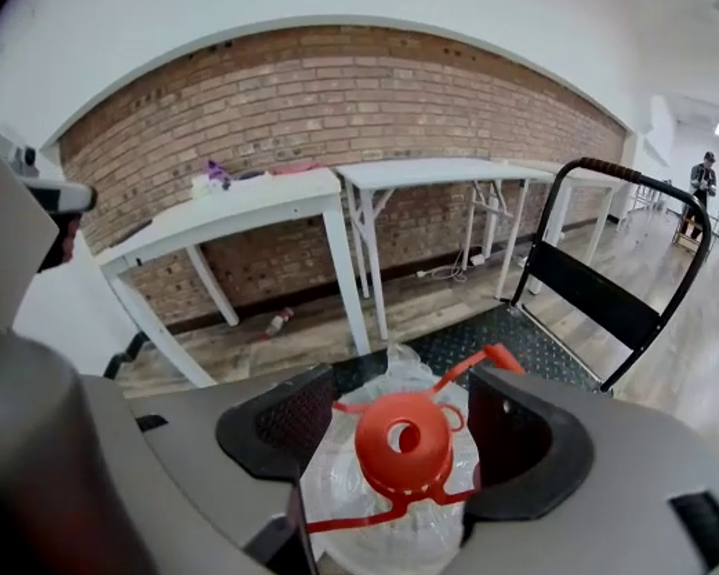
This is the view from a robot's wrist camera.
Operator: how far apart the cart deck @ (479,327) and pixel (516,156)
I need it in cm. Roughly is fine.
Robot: That's roughly 127 centimetres.
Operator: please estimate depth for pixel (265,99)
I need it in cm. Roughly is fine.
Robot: Somewhere near 70 centimetres.
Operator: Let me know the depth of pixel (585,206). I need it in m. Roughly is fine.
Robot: Maybe 1.42 metres.
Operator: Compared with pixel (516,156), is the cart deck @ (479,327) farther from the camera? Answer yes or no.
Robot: no
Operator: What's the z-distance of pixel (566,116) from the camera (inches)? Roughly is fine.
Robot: Pixel (566,116) sits about 33 inches away.
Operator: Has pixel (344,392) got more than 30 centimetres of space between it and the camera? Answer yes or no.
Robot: yes
